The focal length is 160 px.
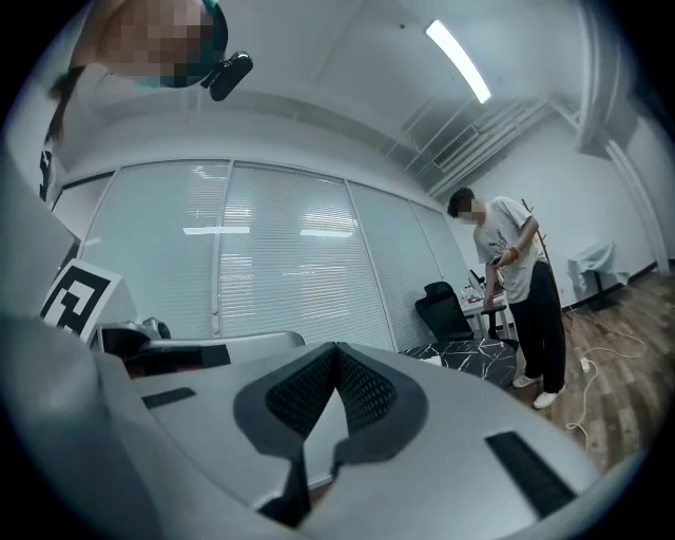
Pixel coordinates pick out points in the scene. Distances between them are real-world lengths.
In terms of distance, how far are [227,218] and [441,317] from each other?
180.2 cm

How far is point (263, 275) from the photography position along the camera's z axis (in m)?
0.87

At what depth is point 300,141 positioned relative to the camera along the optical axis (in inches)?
57.87

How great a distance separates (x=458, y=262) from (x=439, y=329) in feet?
5.00

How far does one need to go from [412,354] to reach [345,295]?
578 millimetres

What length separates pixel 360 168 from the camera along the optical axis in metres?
1.76

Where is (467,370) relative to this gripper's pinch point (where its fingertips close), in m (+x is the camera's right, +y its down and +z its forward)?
(0.495, 0.342, 0.332)

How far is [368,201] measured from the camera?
1.60 meters

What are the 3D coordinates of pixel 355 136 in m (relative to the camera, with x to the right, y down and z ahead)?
(0.258, -1.971, 2.005)

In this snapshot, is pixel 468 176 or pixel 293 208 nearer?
pixel 293 208

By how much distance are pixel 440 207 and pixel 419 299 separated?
2.17 m

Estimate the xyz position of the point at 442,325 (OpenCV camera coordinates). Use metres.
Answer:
(0.875, 0.496, 1.162)

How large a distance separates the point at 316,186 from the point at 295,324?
3.848ft

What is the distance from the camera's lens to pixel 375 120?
171.1 cm

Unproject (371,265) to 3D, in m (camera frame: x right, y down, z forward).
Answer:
(0.268, -0.012, 1.279)

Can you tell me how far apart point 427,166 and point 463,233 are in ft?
4.59

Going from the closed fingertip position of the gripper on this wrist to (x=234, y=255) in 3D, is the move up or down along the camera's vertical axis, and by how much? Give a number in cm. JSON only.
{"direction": "up", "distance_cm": 11.7}

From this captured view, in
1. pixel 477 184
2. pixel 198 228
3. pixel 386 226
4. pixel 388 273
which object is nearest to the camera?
pixel 198 228

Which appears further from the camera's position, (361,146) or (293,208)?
(361,146)

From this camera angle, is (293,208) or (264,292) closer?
(264,292)

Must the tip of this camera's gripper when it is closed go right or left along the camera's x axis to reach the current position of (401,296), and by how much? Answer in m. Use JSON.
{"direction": "right", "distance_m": 0.548}

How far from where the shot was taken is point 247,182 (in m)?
1.03

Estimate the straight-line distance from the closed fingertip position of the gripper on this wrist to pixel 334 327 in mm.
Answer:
906

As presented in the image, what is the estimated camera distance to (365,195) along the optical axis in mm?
1621

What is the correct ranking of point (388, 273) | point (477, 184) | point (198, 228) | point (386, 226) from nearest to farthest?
point (198, 228), point (388, 273), point (386, 226), point (477, 184)

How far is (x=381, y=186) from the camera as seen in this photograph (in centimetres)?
181.3

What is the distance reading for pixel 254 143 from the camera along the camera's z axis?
3.877ft
